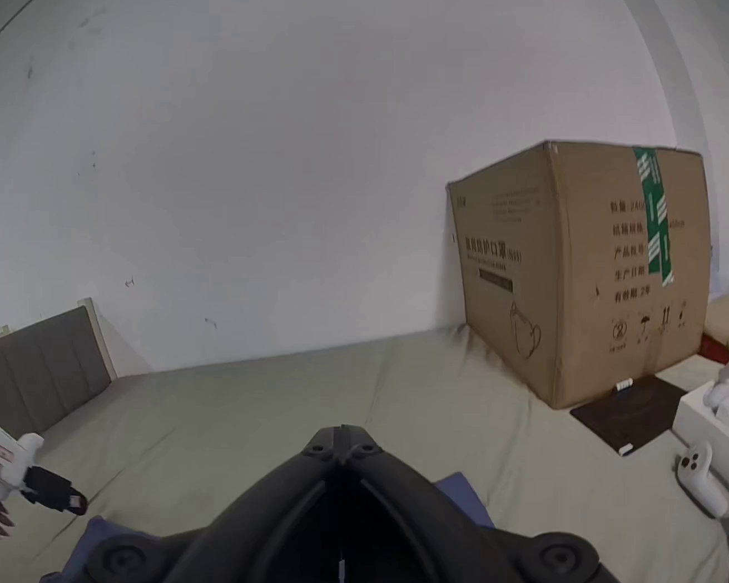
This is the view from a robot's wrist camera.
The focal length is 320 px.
Operator: Along the viewing direction, how far away is the point at (x=480, y=369)? Give it in m. Just the number.
Robot: 0.752
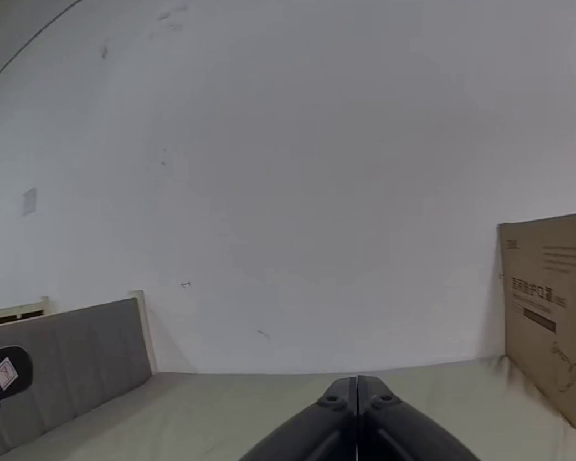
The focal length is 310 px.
Operator: Along the viewing direction, how far away is the point at (x=469, y=153)? Give it in m. Just the number.
Robot: 1.003
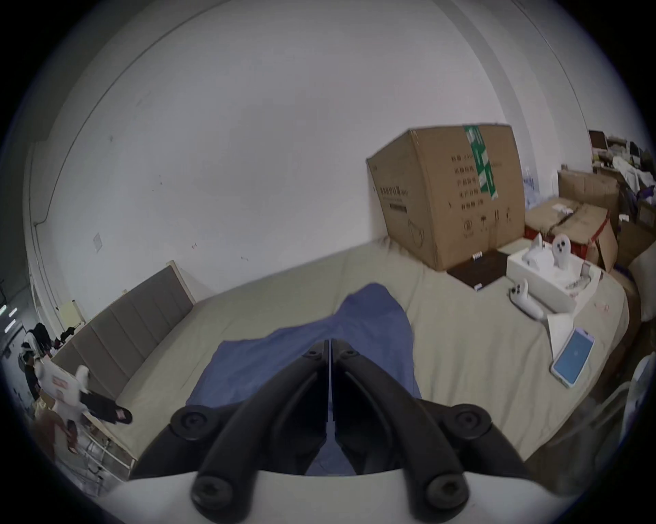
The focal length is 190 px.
Operator: Along the viewing direction, how far away is the point at (x=254, y=383)? Give it in m. Just the number.
Robot: 0.412
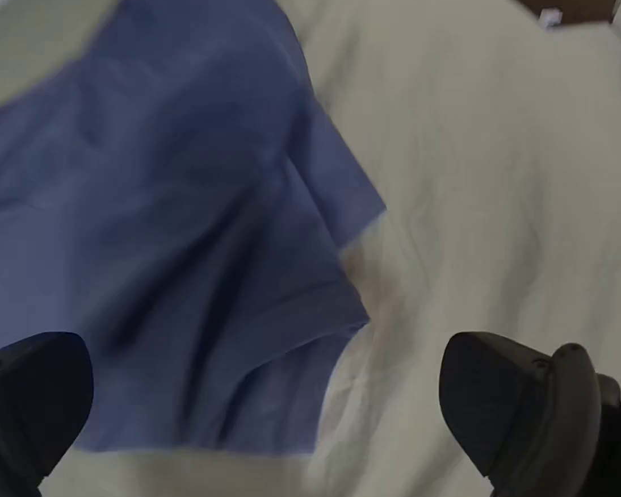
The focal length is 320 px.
Operator: Along the viewing direction, how far away is the point at (x=374, y=359)? Give it in m. Just the number.
Robot: 0.143
